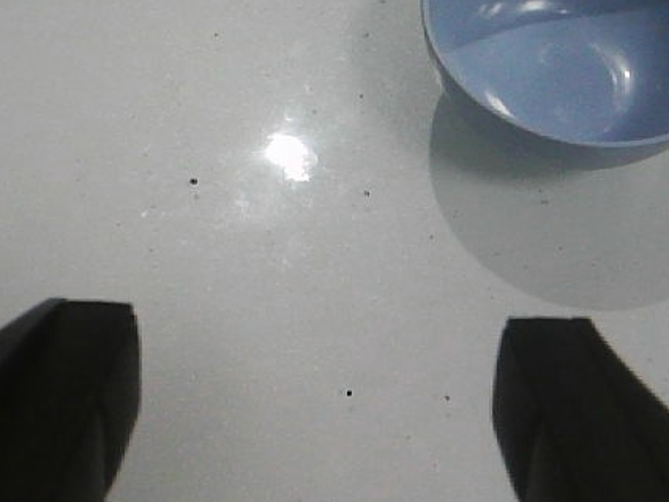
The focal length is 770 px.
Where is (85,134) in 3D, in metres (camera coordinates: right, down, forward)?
(-0.116, -0.054, 0.358)

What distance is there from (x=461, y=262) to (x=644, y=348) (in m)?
0.079

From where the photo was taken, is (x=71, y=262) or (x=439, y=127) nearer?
(x=71, y=262)

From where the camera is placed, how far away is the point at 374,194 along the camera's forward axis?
0.344 meters

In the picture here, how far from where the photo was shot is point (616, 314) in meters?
0.322

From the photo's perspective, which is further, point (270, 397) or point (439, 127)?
point (439, 127)

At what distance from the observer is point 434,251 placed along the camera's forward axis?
0.333 meters

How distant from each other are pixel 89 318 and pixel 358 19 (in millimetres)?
308

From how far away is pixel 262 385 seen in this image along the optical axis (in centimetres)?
31.1

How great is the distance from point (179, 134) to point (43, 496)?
294 mm

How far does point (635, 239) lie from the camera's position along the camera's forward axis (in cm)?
33.5

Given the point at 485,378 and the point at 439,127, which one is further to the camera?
the point at 439,127

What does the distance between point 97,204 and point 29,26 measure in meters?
0.113

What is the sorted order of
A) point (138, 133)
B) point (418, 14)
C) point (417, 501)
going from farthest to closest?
point (418, 14) → point (138, 133) → point (417, 501)

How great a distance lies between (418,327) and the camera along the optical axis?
0.320 m

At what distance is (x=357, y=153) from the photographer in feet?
1.156

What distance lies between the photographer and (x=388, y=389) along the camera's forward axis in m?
0.310

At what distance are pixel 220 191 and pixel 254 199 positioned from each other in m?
0.016

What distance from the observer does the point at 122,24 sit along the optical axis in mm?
385

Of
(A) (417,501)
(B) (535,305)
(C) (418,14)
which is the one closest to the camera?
(A) (417,501)

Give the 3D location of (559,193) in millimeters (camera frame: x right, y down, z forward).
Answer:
(100, -26, 344)

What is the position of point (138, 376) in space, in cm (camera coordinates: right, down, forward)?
(-2.8, 1.8, 11.3)

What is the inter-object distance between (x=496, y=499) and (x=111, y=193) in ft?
0.668
